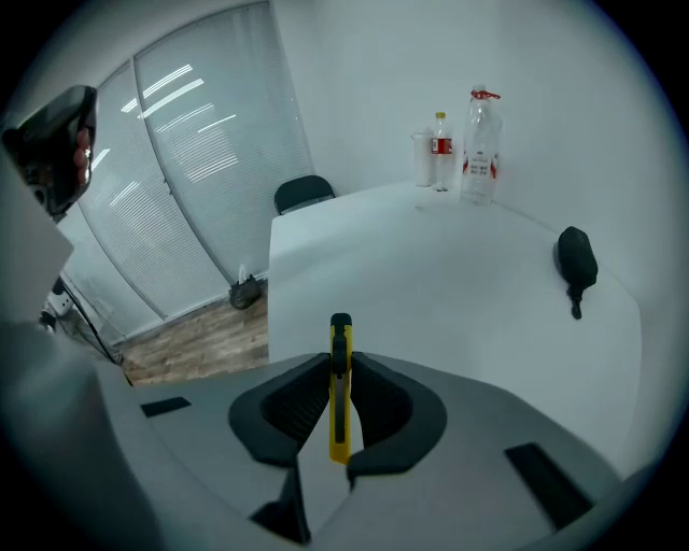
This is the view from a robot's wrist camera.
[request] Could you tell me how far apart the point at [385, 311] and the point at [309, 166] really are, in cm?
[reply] 135.9 cm
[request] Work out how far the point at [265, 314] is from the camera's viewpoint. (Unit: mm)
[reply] 1311 mm
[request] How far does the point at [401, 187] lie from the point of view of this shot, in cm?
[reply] 53.1 cm
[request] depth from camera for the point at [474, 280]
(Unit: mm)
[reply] 193 mm
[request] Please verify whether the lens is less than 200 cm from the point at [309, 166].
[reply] Yes
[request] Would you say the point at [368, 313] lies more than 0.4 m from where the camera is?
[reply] No
